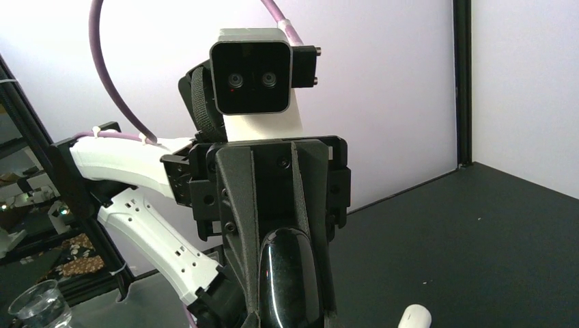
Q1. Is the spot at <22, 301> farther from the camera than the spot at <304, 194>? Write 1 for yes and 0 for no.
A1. 1

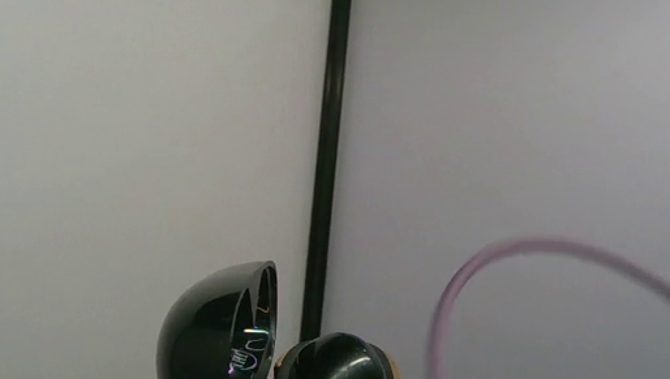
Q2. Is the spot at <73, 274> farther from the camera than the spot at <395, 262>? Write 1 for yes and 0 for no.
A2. 0

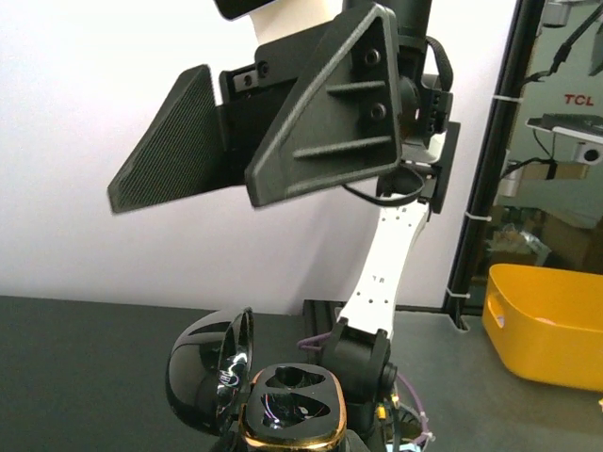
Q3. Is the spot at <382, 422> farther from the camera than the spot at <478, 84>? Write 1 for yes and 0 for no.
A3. 0

